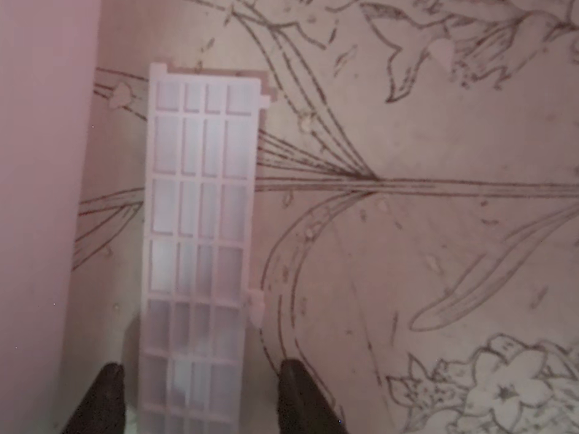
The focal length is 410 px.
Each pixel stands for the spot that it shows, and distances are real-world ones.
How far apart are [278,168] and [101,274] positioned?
0.158 ft

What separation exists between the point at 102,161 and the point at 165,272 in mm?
28

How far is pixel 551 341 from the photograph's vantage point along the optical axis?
4.36 inches

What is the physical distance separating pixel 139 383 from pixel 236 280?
34mm

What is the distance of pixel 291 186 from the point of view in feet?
0.313

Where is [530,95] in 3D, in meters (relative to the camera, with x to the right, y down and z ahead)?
(0.049, -0.025, 0.097)

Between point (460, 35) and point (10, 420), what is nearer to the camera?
point (10, 420)

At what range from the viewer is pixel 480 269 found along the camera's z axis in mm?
105

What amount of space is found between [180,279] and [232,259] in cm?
1.3

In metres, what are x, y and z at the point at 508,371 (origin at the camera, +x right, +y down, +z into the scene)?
(0.047, 0.031, 0.111)

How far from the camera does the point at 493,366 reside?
111 millimetres

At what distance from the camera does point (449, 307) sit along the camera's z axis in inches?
4.18

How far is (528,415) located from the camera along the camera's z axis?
0.114 metres

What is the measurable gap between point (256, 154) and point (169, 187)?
21 mm

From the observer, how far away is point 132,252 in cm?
9.4

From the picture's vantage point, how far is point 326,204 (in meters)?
0.097

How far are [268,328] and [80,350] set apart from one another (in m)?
0.046

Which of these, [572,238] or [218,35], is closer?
[218,35]

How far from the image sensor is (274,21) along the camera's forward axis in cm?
8.6

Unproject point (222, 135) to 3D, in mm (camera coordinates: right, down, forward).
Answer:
(-15, -17, 89)
